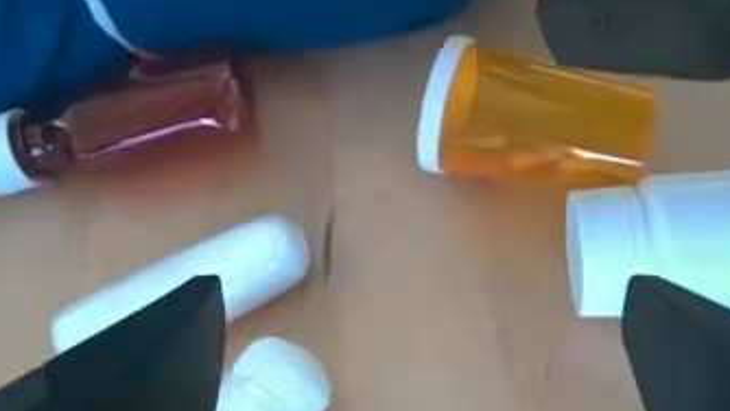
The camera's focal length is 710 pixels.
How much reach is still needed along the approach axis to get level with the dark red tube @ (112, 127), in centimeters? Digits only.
15.4

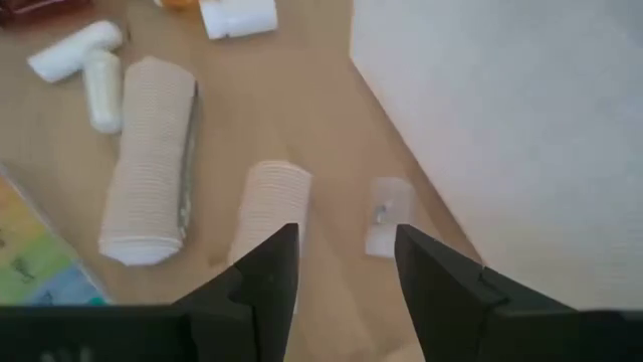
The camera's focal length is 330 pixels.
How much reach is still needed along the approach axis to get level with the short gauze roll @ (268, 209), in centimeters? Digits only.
11.7

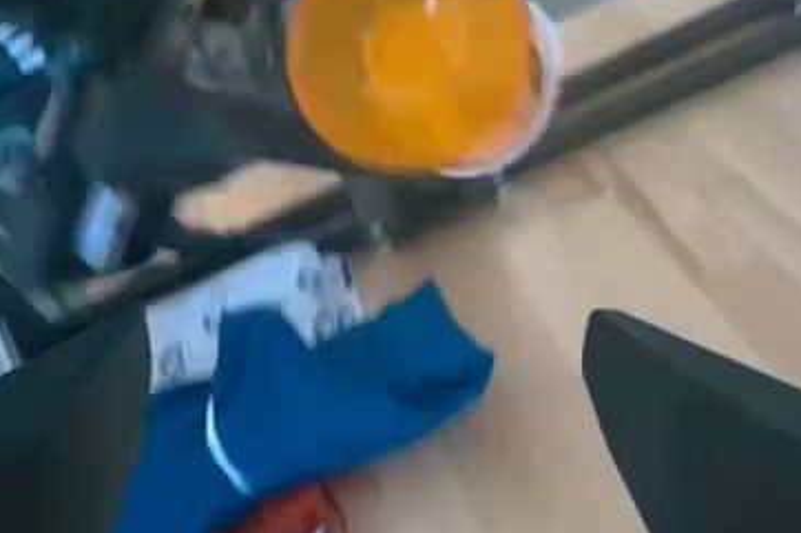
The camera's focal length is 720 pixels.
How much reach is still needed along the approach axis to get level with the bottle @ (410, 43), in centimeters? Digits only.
2.8

